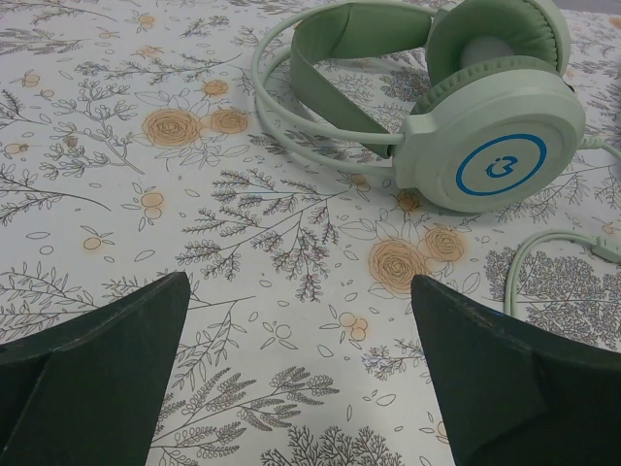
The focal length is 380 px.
Assuming grippers parked at each side edge of the image and the closer one picks things up, will the left gripper pick up the headphones?
no
If the headphones were pushed directly away from the centre of the photo, which way would it move in the image, left or right?
right
